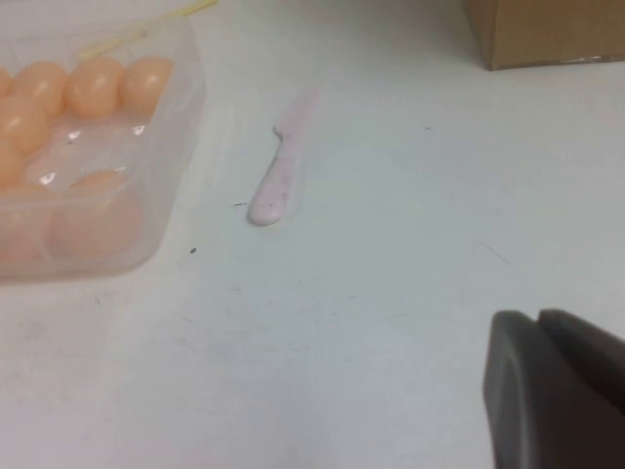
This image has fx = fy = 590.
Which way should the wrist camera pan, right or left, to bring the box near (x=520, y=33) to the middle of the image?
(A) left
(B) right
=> (B) right
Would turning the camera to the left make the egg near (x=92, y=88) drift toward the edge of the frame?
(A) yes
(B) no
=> (B) no
